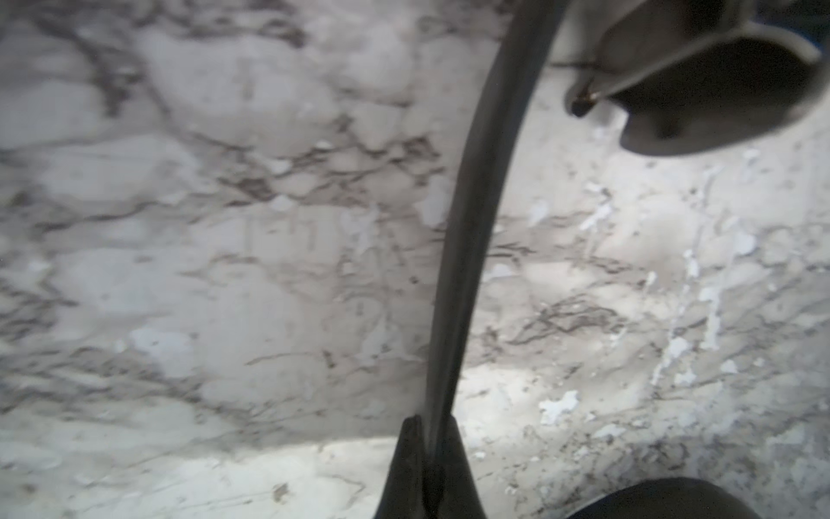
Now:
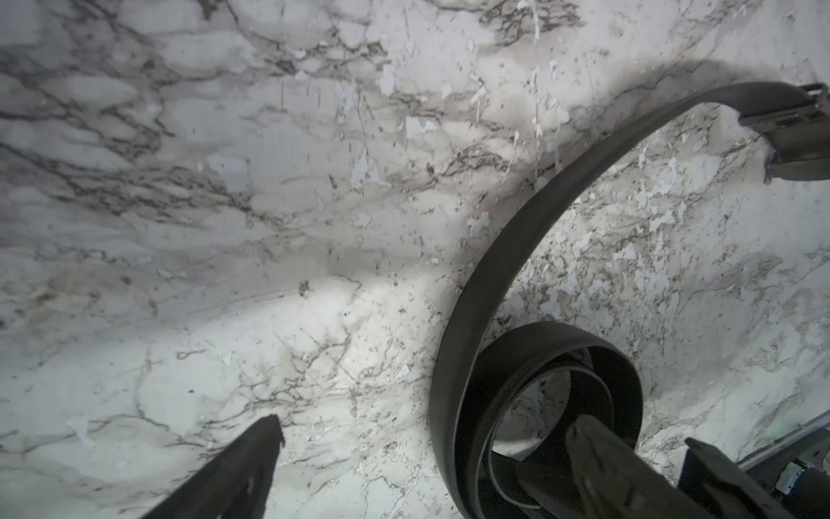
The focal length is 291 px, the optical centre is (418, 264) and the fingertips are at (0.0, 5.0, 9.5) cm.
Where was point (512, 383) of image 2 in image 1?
out of view
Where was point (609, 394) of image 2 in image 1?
out of view
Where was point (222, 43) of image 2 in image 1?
[143, 157]
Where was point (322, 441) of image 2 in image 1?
out of view
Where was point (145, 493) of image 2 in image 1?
out of view
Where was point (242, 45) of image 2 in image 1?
[177, 158]
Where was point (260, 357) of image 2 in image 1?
out of view
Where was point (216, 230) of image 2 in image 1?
[150, 428]
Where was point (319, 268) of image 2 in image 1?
[303, 468]
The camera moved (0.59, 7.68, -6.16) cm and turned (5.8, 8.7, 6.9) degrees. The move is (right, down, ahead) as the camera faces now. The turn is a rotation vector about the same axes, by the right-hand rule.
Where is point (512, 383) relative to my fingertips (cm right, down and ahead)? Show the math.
In image 1: out of view, so can't triangulate
Estimated depth ≈ 14.9 cm
Right of the camera ≈ 4.8 cm
Down from the camera ≈ 5.7 cm
Offset = (right, down, depth) − fingertips = (4.8, 5.7, 14.9) − (0.0, 5.0, 9.5) = (4.8, 0.7, 5.4) cm
Between the fingers? no
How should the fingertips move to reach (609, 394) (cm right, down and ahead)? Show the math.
In image 1: out of view, so can't triangulate
Estimated depth ≈ 18.9 cm
Right of the camera ≈ 12.4 cm
Down from the camera ≈ 7.9 cm
Offset = (right, down, depth) − fingertips = (12.4, 7.9, 18.9) − (0.0, 5.0, 9.5) = (12.4, 2.9, 9.4) cm
Between the fingers? no
